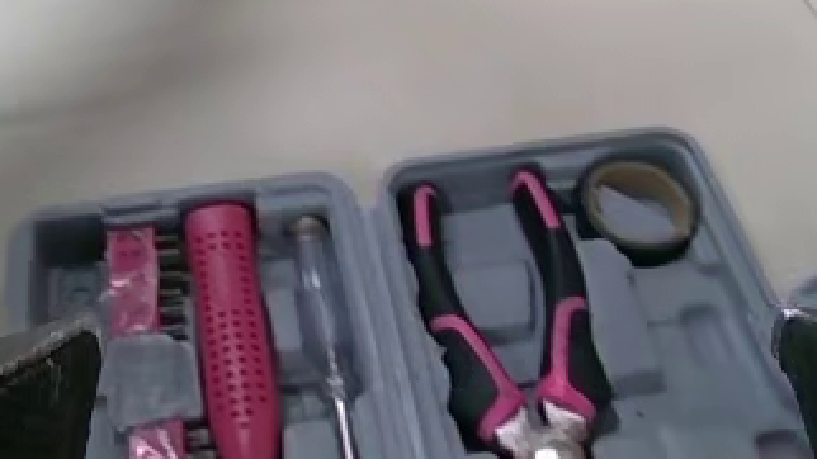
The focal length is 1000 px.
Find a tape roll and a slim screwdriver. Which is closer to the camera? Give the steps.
Tape roll: at (638, 196), depth: about 36.4 cm
Slim screwdriver: at (323, 328), depth: about 32.8 cm
Comparison: 32.8 < 36.4
Closer: slim screwdriver
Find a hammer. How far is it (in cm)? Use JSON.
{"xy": [237, 417], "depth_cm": 30.4}
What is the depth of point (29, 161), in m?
0.39
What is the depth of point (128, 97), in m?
0.41
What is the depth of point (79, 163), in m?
0.38
